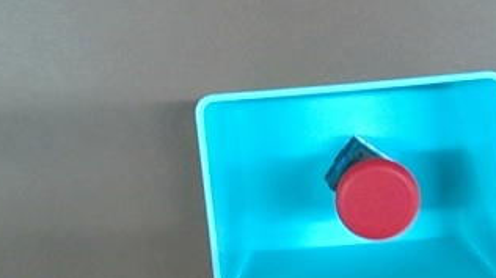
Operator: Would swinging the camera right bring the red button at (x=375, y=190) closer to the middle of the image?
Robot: Yes.
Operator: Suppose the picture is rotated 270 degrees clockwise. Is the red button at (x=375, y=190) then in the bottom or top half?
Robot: Top.
